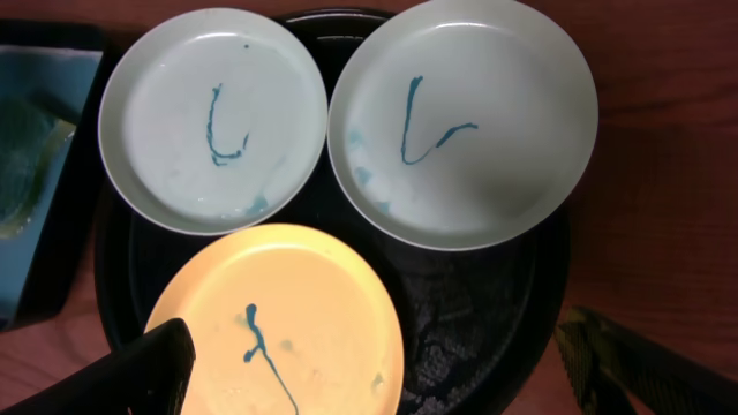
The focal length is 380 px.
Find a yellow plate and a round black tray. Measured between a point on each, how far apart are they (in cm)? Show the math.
Yellow plate: pixel (278, 295), depth ≈ 27.7 cm
Round black tray: pixel (477, 299), depth ≈ 26.4 cm
Gap in the image plane ≈ 14.4 cm
Depth gap = 27.7 - 26.4 = 1.3 cm
Distance = √(gap in the image plane² + depth gap²) = √(14.4² + 1.3²) = 14.5 cm
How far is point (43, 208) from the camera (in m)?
0.328
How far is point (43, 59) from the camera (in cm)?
37.4
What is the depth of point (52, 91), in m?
0.364
